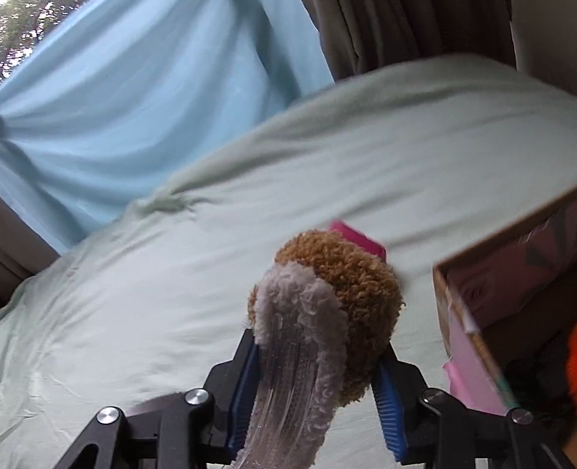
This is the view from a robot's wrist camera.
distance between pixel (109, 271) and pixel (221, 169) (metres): 0.295
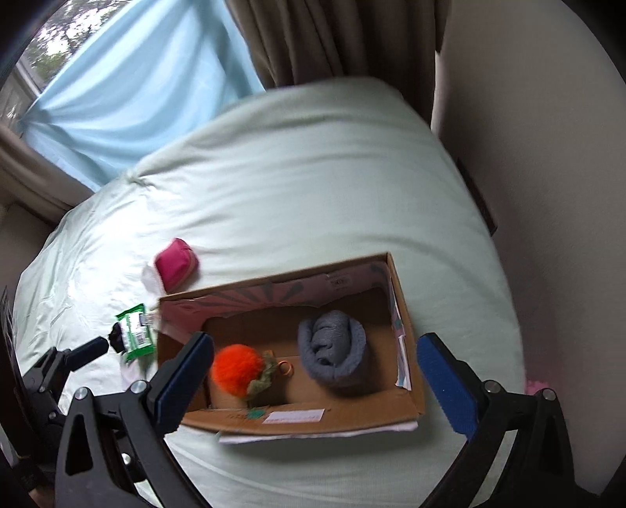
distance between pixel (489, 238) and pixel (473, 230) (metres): 0.029
